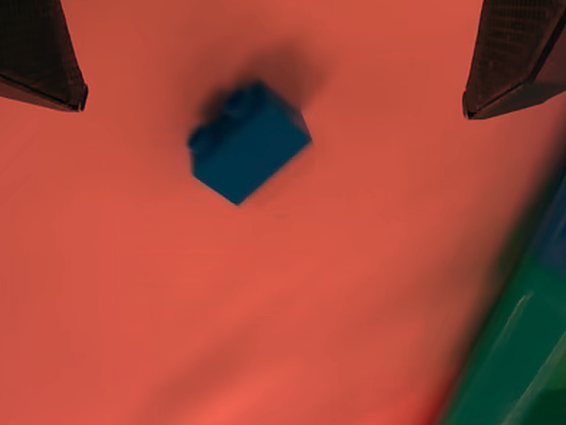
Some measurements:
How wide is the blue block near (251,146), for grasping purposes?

1.4 inches

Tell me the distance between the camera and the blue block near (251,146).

6.7 inches

